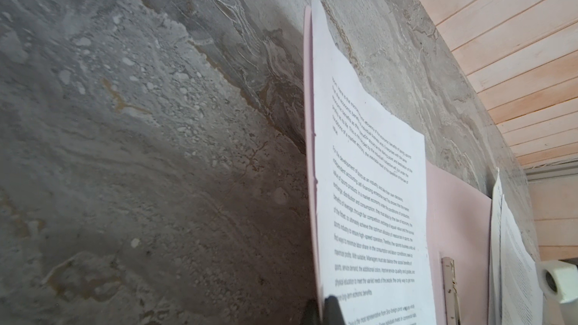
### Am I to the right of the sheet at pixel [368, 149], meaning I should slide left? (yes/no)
no

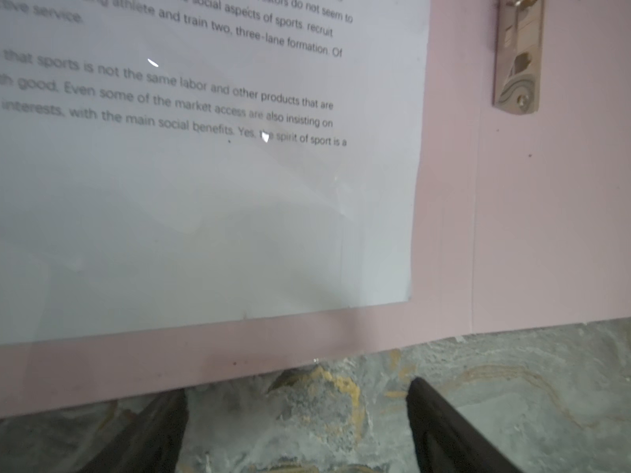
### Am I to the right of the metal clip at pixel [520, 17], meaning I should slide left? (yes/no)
no

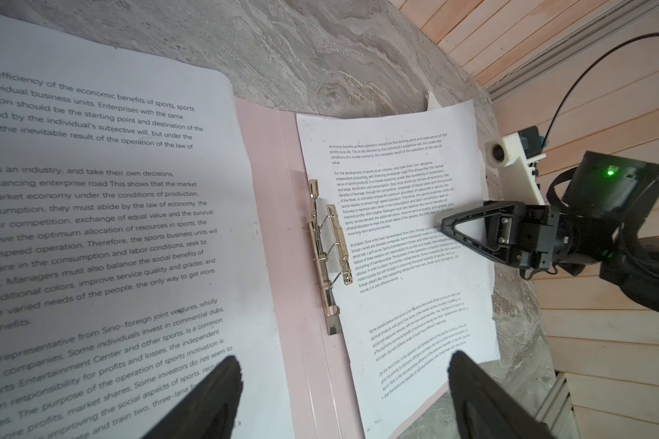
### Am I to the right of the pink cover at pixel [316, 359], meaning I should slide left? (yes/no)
yes

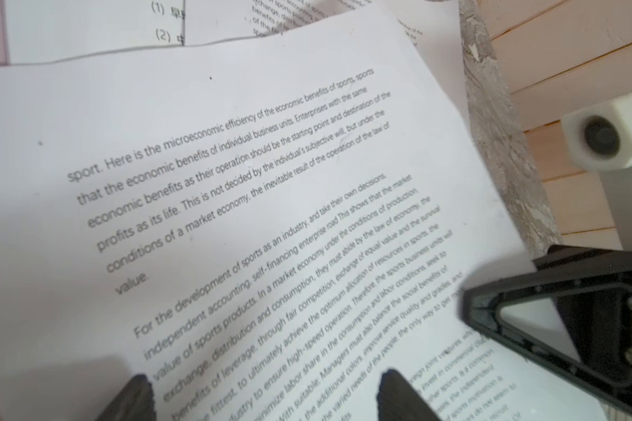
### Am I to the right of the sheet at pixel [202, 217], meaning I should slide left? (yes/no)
yes

